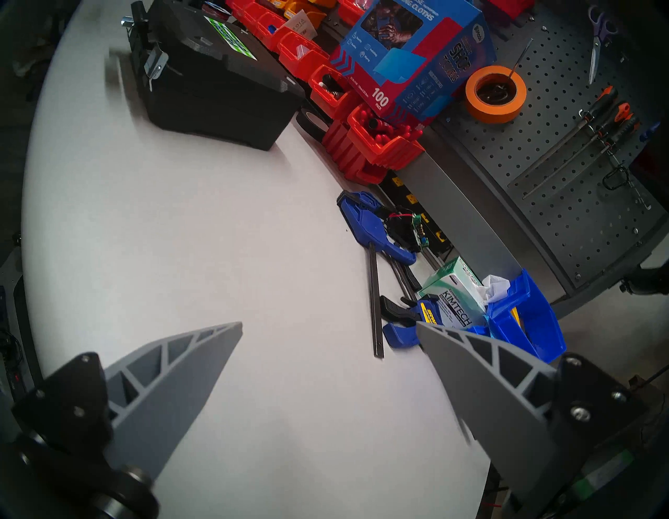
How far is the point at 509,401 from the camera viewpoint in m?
0.056

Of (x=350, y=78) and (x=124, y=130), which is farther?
(x=350, y=78)

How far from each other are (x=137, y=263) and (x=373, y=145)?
1.341 ft

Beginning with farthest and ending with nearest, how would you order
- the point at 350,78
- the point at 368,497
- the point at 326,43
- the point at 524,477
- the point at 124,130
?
the point at 326,43
the point at 350,78
the point at 124,130
the point at 368,497
the point at 524,477

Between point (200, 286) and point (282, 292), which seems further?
point (282, 292)

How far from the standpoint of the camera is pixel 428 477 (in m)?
0.228

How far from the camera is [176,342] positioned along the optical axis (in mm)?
76

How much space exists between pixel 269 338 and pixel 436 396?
248 mm

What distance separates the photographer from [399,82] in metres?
0.395

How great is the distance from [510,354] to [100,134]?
36.8cm

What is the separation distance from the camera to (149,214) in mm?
212

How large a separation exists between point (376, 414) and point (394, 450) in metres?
0.038

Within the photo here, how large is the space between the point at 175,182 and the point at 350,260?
9.79 inches

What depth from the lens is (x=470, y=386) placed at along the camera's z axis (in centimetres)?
7.2

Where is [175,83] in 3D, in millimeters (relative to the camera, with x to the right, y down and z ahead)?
(-167, -188, 238)

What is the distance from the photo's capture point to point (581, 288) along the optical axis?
16.37 inches

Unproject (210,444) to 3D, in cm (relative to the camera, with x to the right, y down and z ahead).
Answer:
(-7.7, 11.9, 14.4)

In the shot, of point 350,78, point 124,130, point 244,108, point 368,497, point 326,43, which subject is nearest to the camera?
point 368,497

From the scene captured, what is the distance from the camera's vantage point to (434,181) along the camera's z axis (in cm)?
53.7

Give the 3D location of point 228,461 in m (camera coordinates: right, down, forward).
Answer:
(-0.066, 0.132, 0.143)

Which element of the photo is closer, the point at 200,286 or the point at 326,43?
the point at 200,286

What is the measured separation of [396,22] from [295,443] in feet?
1.955

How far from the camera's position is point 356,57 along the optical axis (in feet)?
1.428
